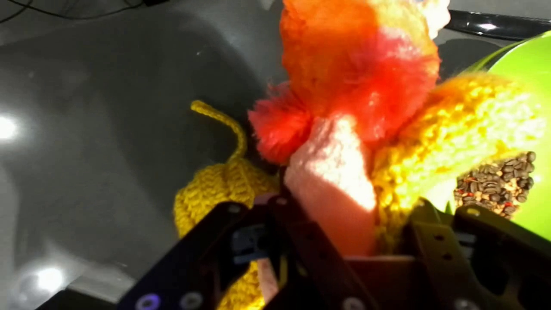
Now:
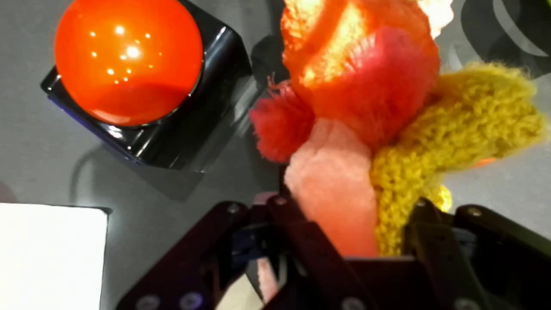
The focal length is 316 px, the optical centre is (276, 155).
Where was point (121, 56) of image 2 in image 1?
out of view
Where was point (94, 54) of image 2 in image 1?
out of view
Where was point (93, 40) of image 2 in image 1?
out of view
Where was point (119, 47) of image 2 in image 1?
out of view
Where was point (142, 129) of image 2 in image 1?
out of view
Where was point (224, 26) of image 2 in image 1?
out of view
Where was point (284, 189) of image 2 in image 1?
on the gripper
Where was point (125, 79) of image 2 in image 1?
out of view
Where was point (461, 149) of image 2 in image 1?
moved
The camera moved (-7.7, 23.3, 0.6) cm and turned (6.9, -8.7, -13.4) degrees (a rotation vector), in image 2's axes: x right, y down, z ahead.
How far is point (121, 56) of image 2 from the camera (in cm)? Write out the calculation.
In image 1: out of view, so can't triangulate
Estimated depth ≈ 17.9 cm
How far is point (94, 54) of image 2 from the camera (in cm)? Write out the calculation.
In image 1: out of view, so can't triangulate
Estimated depth ≈ 17.7 cm
